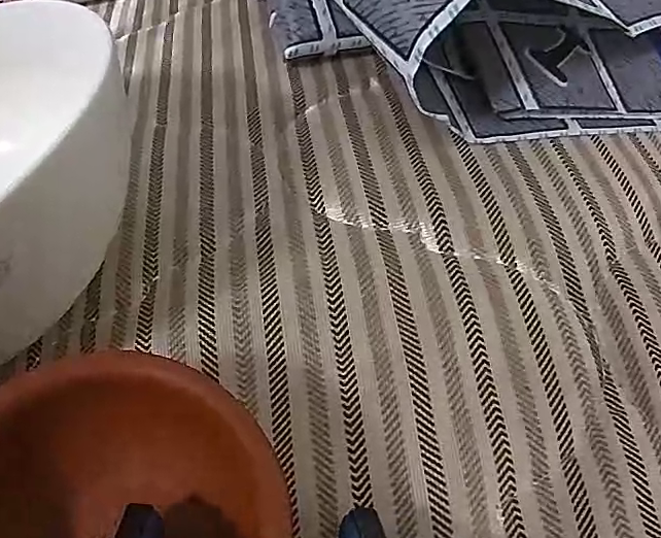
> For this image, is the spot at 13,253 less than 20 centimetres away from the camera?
yes
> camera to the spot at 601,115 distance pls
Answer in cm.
20.1 centimetres
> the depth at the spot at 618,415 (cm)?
13.6 centimetres
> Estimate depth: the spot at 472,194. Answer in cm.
18.1 centimetres
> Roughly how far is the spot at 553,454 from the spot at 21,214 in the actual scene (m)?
0.120 metres
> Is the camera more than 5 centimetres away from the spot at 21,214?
yes
